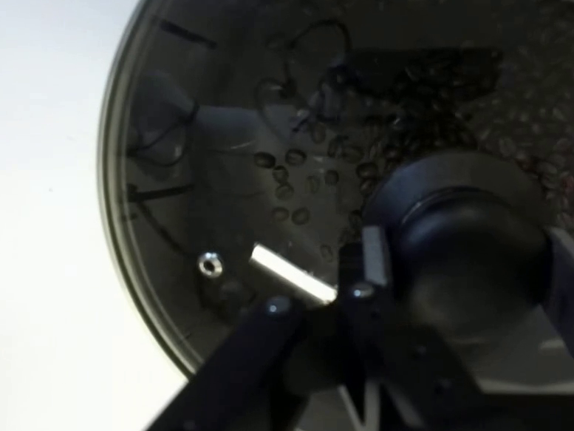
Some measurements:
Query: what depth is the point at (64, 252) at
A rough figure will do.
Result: about 36 cm
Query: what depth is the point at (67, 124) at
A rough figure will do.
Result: about 32 cm
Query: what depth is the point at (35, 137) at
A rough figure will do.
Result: about 33 cm
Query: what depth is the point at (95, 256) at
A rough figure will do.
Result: about 36 cm
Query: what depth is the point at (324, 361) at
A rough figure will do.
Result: about 12 cm
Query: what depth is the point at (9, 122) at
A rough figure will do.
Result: about 33 cm
